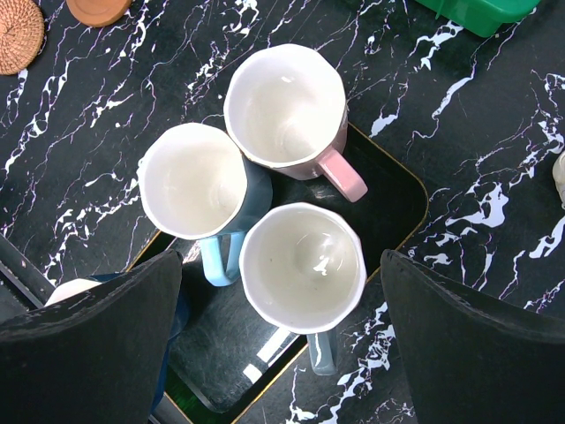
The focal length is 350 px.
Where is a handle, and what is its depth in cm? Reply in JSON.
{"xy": [340, 172], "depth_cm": 23.0}
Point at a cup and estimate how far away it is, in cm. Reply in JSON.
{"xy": [285, 106], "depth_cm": 29.8}
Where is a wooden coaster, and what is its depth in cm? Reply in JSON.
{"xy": [91, 12], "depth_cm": 39.8}
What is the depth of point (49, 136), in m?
0.410
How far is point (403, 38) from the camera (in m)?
0.329
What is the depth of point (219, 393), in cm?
34.9
